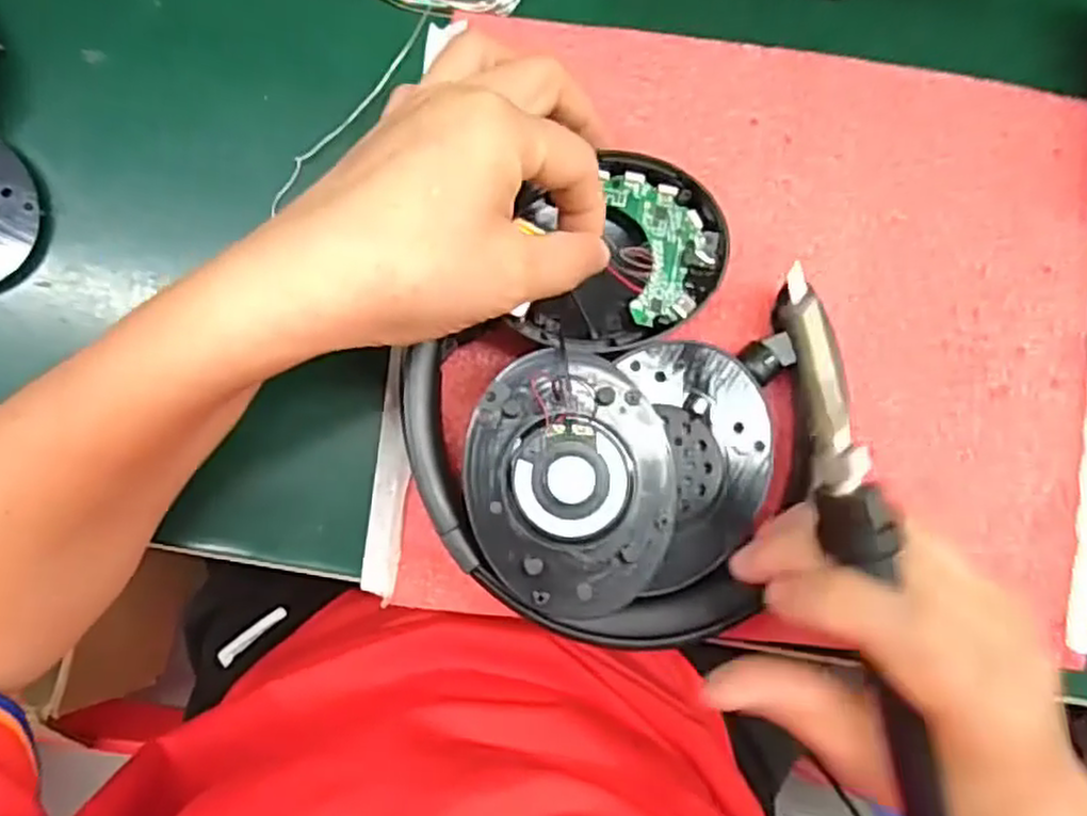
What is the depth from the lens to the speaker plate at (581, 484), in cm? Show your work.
Edges: (570, 349), (570, 620)
Physical size parallel to the image plane ≈ 9.1 cm
Apparent size = 620 - 349 = 271 px
Focal length ≈ 780 px
Depth = focal length * physical size / apparent size = 780 * 9.1 / 271 = 26.2 cm
